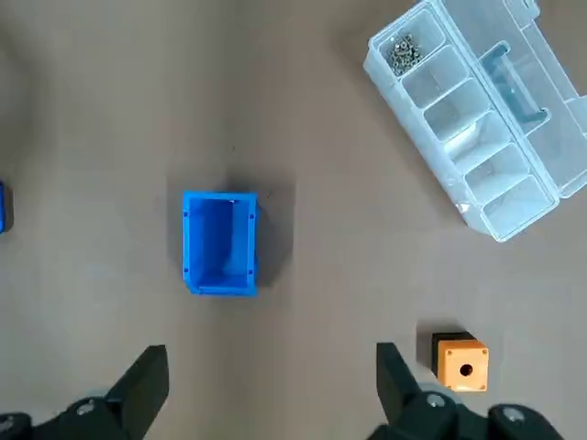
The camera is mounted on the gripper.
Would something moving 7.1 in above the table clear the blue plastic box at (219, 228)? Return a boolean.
true
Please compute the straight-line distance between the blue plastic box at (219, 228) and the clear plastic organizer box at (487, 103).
approximately 18.3 in
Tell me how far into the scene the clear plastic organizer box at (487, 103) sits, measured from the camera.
approximately 20.0 in
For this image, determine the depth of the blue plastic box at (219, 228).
approximately 24.8 in
